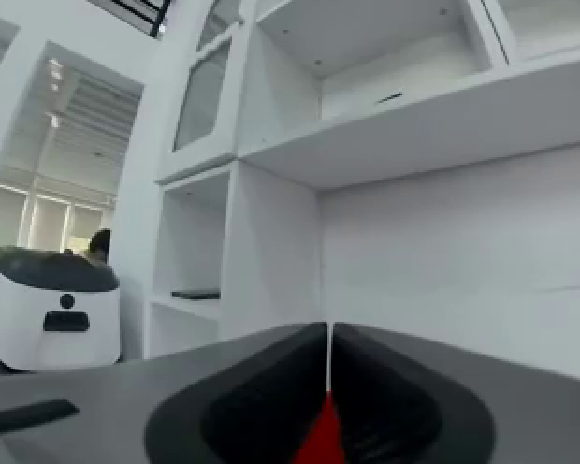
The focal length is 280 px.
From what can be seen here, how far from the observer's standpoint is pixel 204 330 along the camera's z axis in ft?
2.10

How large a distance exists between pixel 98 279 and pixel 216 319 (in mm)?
828

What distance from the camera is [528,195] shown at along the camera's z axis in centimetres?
33.1

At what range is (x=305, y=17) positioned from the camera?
44.1 cm

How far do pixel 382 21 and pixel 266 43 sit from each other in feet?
0.78

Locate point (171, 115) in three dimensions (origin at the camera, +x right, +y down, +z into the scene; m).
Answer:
(-0.288, -0.265, 0.613)

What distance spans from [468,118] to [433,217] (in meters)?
0.20

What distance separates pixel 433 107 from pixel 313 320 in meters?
0.43

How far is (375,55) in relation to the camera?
0.52 meters

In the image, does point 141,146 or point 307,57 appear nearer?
point 307,57

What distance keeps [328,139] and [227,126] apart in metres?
0.19

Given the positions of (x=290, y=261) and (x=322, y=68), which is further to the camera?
(x=322, y=68)

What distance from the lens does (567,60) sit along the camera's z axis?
146mm

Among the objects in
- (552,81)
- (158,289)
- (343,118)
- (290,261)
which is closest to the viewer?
(552,81)

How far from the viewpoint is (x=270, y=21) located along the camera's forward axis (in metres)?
0.46

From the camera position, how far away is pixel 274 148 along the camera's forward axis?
389 millimetres

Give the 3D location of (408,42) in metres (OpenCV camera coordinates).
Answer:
(0.241, -0.388, 0.464)

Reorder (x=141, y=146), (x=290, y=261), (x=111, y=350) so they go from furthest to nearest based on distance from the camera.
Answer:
(x=141, y=146) > (x=111, y=350) > (x=290, y=261)

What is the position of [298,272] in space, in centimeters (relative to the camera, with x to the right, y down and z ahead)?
(1.5, 7.4, 52.2)

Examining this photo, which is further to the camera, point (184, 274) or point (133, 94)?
point (133, 94)

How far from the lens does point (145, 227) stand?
1241 mm

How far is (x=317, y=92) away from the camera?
23.69 inches

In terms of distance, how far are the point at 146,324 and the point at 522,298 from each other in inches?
26.26
